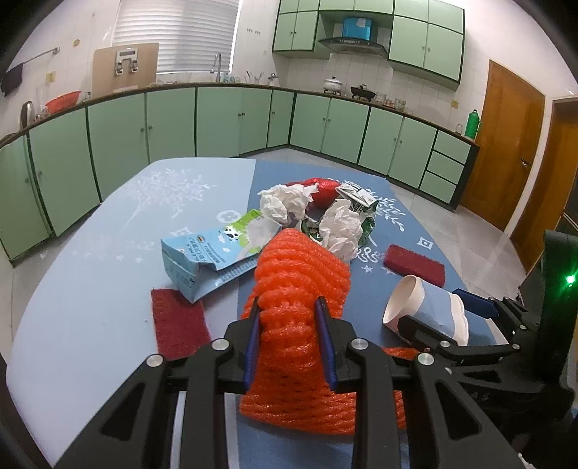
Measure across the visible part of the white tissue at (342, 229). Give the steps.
Actual size ≈ 4.8 cm
Opposite edges: (319, 223), (361, 235)
Size in pixels = √((361 - 319)² + (235 - 223)²) = 44 px
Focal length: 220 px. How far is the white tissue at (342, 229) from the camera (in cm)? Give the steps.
Distance = focal length · actual size / size in pixels = 220 · 4.8 / 44 = 24.0 cm
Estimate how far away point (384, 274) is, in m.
0.23
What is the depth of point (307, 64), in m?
2.30
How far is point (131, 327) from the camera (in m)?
0.14
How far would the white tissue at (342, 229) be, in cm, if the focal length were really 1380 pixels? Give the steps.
Distance = focal length · actual size / size in pixels = 1380 · 4.8 / 44 = 150.5 cm
